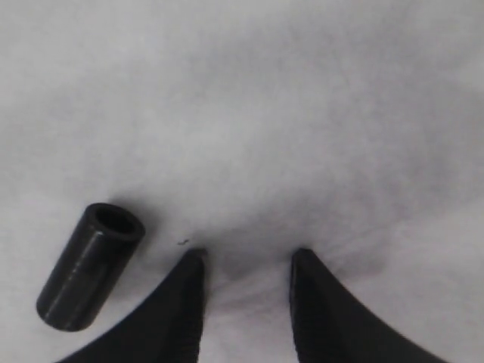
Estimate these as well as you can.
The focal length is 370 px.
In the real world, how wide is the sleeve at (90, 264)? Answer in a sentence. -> My estimate is 16 mm.
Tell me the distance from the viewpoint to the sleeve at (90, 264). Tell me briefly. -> 97 mm, roughly.
